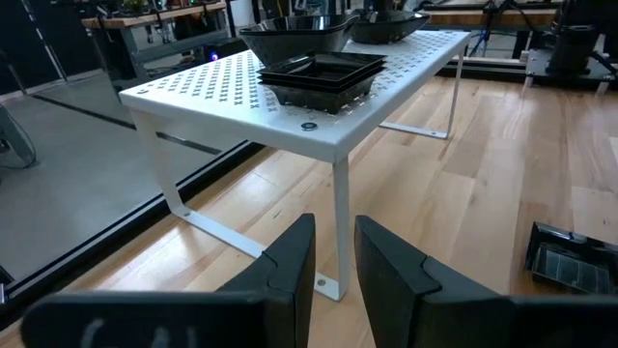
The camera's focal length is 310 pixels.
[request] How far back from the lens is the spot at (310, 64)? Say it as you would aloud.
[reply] twenty-four centimetres
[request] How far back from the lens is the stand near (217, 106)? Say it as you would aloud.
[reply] twenty-three centimetres
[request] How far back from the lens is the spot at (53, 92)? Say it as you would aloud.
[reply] three hundred forty-seven centimetres
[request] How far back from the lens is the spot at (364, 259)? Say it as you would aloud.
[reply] nine centimetres
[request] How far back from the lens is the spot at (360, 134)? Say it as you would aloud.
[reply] twenty centimetres
